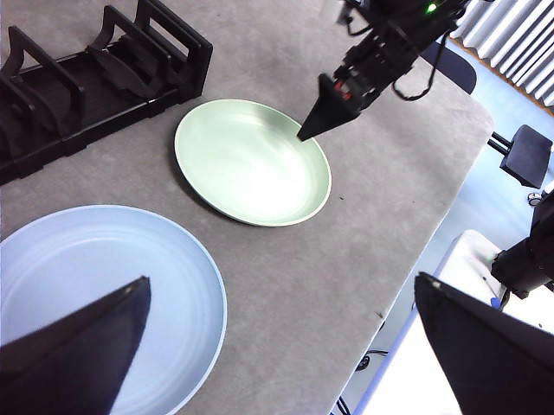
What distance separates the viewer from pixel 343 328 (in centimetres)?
41.6

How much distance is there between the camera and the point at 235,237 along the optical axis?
1.419ft

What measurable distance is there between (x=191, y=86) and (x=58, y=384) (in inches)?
18.91

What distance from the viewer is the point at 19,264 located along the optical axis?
324 mm

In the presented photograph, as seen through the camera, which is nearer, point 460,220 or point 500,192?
point 460,220

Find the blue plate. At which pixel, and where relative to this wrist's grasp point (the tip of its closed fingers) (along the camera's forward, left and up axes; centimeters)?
(105, 286), offset (21.5, 15.7, -4.2)

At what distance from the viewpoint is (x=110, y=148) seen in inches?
17.24

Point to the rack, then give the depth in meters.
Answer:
(87,70), 0.481 meters

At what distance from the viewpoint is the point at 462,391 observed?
0.11 m

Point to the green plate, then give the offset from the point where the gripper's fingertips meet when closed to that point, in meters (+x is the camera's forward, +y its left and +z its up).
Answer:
[252,159], offset (0.372, 0.040, 0.090)

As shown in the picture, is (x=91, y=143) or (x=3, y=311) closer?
(x=3, y=311)

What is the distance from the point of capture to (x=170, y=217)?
0.42 metres

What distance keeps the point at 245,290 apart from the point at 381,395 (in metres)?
0.17

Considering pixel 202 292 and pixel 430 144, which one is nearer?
pixel 202 292

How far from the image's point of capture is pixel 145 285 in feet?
0.41

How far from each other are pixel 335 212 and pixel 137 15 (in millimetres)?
362

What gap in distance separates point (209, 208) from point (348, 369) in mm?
223

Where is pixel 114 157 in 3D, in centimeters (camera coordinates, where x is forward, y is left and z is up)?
(43.4, 18.6, 5.6)

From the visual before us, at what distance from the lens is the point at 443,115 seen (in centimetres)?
75.8

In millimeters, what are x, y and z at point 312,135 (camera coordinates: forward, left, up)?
(494, -37, 92)
